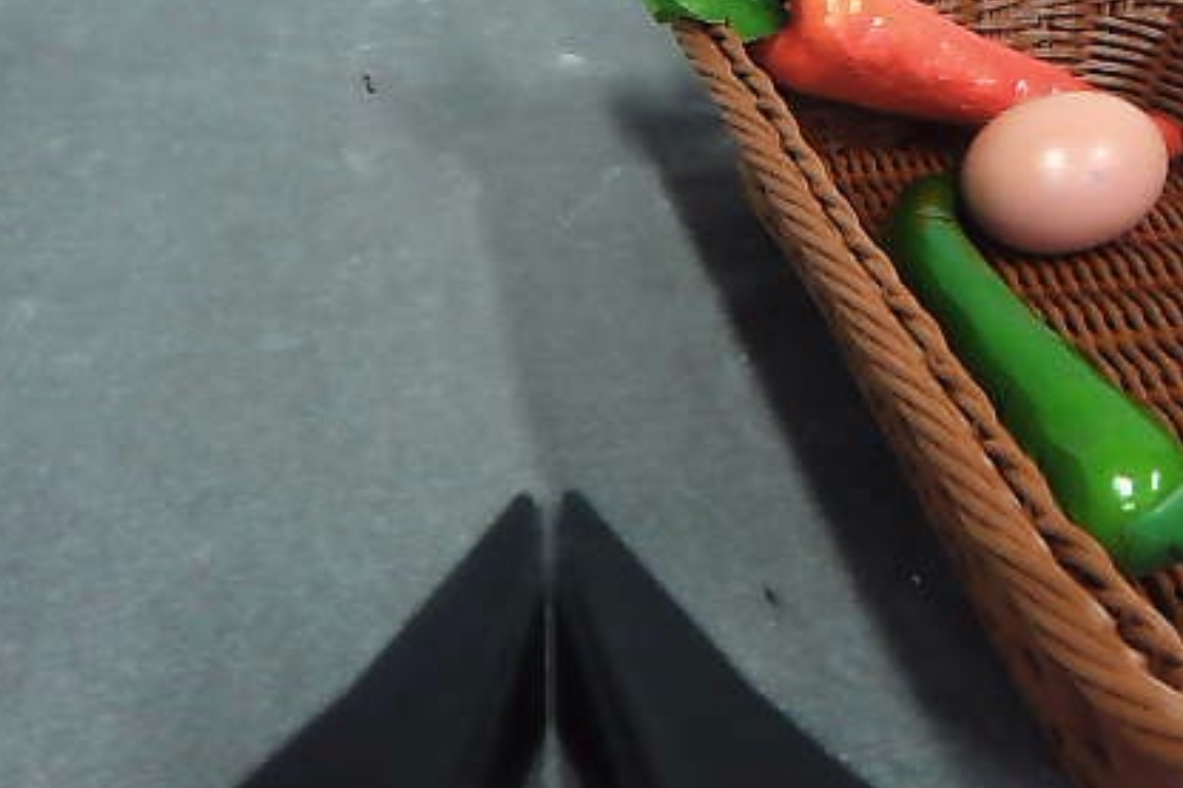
Question: Which way should the green pepper at [1113, 459] slide to reach the farther side edge of the photo, right or left?
Answer: left

Question: Cropping away the upper part of the picture bit by bit, which of the green pepper at [1113, 459] or the pinkish-tan egg at [1062, 172] is the last to remain?
Answer: the green pepper

Question: Once the picture is rotated 180 degrees, which would have the smaller top-origin y pixel value, the pinkish-tan egg at [1062, 172] or the green pepper at [1113, 459]?
Answer: the green pepper

Question: If a marble started at the pinkish-tan egg at [1062, 172] and rolled straight toward the right edge of the photo, would it cross the photo's centre line?
Answer: no

